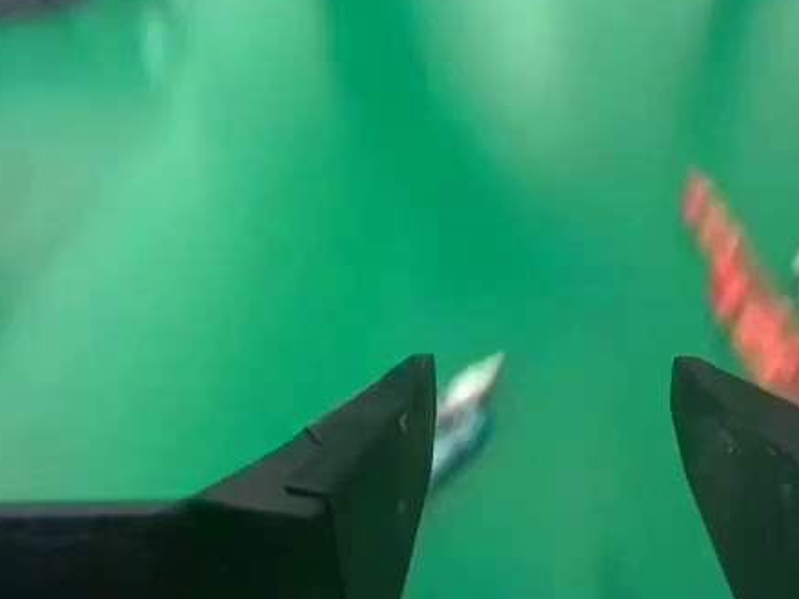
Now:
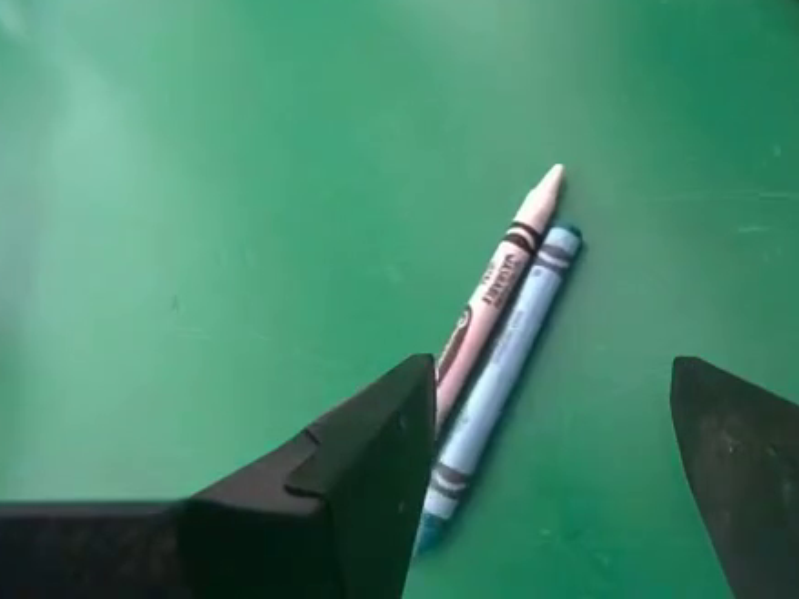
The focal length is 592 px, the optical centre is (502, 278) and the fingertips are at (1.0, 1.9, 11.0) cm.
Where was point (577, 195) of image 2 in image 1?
[507, 385]
